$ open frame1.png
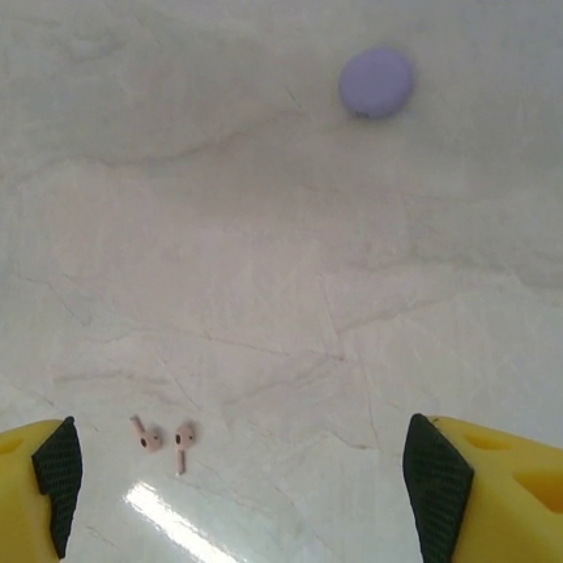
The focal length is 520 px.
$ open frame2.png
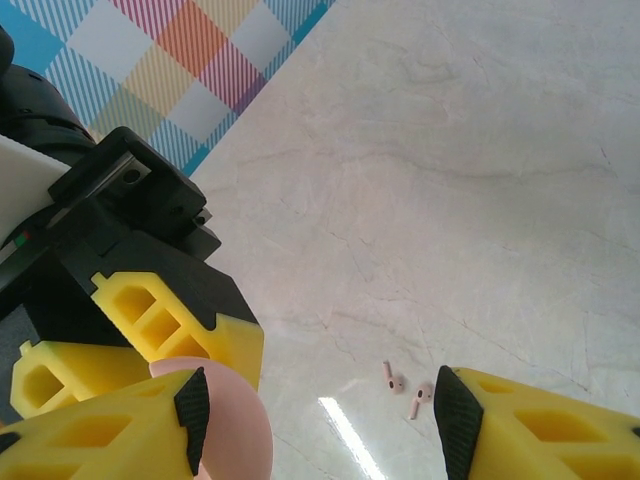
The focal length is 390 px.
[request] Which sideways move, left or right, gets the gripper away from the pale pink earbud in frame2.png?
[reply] left
